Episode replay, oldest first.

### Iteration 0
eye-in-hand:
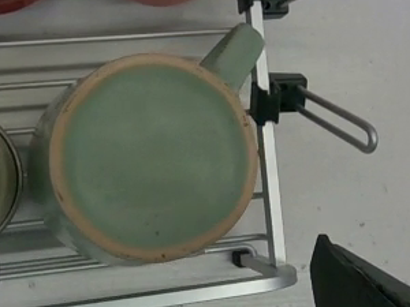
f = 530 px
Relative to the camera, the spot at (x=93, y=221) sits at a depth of 17 centimetres.

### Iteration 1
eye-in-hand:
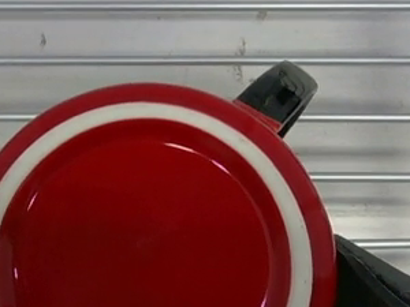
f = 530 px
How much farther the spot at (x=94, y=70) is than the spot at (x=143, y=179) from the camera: 14 centimetres.
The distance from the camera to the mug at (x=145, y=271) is 11 centimetres.

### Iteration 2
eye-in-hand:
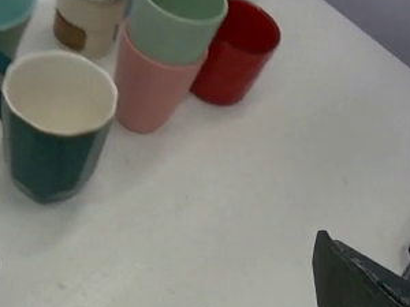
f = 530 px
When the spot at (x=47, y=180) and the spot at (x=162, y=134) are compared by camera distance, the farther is the spot at (x=162, y=134).
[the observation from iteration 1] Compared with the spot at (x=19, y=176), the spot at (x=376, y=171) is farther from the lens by 14 centimetres.
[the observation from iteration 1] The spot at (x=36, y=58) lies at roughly 25 centimetres from the camera.
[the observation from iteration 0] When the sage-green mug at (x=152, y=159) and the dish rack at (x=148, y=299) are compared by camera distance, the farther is the dish rack.
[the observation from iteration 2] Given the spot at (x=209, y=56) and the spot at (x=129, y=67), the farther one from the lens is the spot at (x=209, y=56).
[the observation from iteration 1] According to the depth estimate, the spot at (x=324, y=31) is 26 centimetres from the camera.
